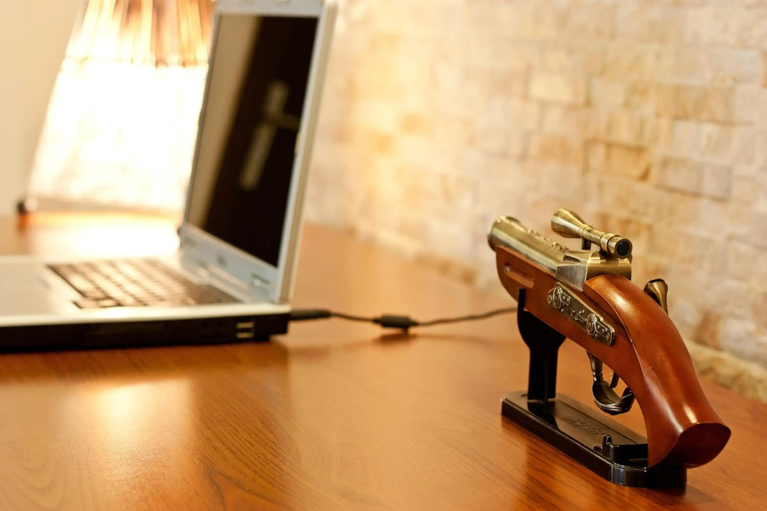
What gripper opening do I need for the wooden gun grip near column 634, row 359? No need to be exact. 0.03 m
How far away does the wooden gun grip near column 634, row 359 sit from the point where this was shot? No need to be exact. 0.68 m
